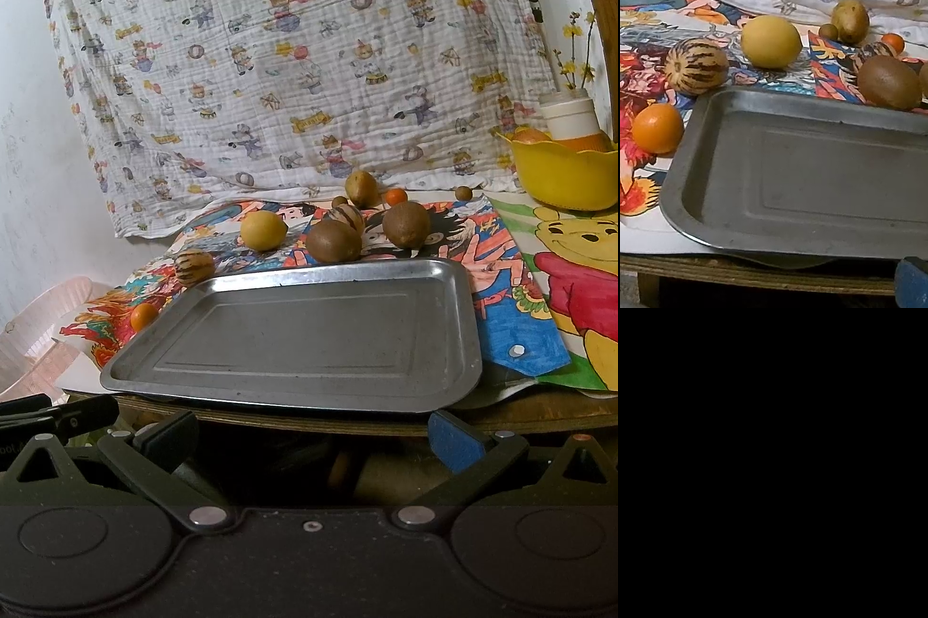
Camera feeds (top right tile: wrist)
Q: How far apart are the tray at (869, 184) and pixel (623, 129) in real space, point to point?
A: about 18.0 centimetres
Q: How far apart are pixel (633, 254) and pixel (737, 113) in real space, point to point?
A: about 16.9 centimetres
Q: How far apart are pixel (830, 183) and pixel (740, 202) in real space, point to point?
A: about 6.6 centimetres
Q: How far apart are pixel (759, 258) and pixel (665, 107) in real space, point to point?
A: about 12.8 centimetres
